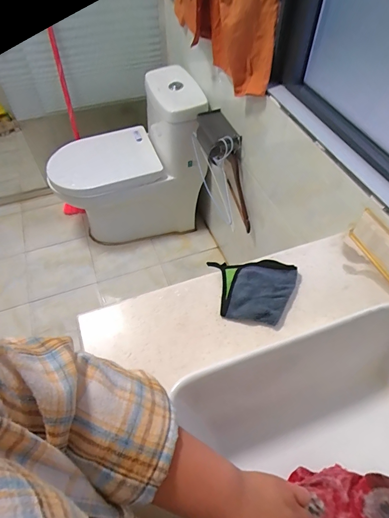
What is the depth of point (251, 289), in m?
0.597
